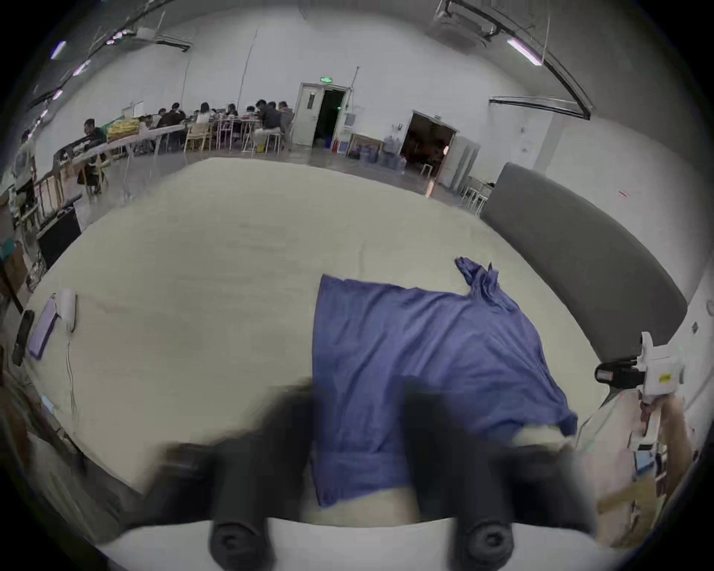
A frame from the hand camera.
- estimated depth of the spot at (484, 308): 0.470 m
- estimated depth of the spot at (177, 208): 0.486 m
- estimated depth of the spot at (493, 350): 0.371 m
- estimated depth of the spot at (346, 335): 0.331 m
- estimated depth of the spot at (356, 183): 1.103 m
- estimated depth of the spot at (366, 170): 4.507 m
